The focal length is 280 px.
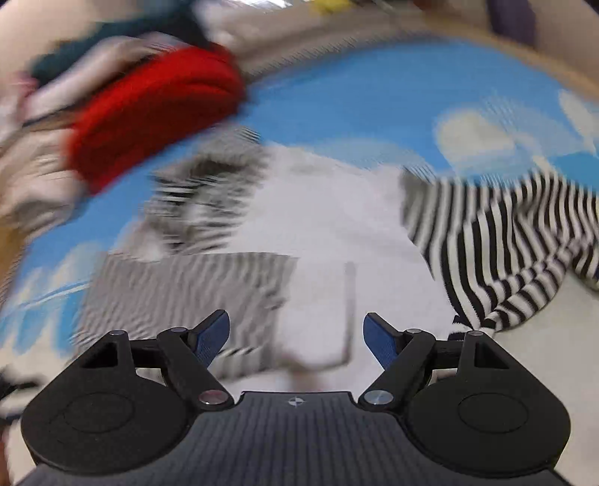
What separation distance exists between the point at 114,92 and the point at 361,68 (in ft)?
2.31

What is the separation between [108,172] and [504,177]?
98.6cm

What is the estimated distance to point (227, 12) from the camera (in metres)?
0.84

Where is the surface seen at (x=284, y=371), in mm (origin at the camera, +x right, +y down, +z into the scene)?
(-9, 96, 214)

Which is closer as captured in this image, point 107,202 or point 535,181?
point 535,181

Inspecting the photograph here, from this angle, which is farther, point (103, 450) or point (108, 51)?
point (108, 51)

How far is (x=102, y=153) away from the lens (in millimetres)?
677

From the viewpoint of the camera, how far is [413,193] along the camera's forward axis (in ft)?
0.92

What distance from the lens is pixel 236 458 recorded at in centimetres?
3.9

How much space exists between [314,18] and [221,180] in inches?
36.23

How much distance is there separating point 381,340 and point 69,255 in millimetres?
802

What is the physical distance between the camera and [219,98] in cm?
63.9

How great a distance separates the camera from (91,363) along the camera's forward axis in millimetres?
64

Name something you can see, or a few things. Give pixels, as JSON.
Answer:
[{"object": "sleeve", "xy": [187, 288]}]

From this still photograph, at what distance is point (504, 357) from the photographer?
6.5 centimetres

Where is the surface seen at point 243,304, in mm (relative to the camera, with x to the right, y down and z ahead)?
(-50, 51, 266)

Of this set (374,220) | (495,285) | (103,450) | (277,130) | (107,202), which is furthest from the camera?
(107,202)

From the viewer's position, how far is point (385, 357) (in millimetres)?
102
